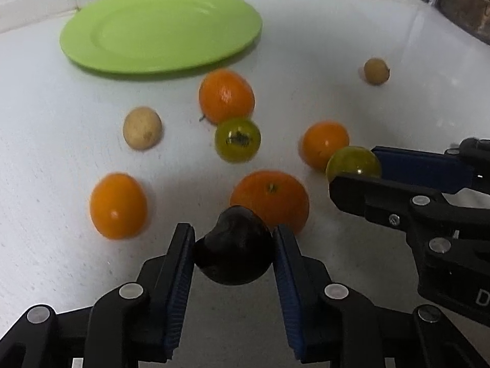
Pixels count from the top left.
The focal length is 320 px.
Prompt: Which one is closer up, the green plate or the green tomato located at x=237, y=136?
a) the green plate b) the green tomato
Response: b

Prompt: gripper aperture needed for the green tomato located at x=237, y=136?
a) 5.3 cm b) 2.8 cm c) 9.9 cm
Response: b

